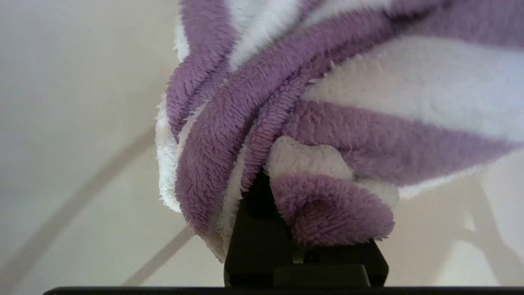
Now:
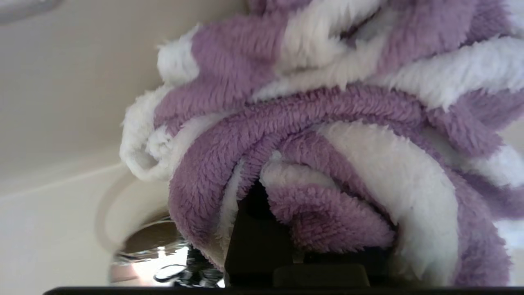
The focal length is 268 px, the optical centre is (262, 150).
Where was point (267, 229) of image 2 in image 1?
on the gripper
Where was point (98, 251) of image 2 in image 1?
out of view
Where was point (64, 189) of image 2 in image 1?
out of view
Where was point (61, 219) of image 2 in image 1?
out of view
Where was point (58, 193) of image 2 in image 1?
out of view
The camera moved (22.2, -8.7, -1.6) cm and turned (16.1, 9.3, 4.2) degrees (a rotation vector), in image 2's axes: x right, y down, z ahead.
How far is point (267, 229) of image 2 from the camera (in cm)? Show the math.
In image 1: it moves with the camera, so can't triangulate
Depth by eye ≈ 8.0 cm
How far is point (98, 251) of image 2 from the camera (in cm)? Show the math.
In image 1: out of view, so can't triangulate
Depth by eye ≈ 17.4 cm
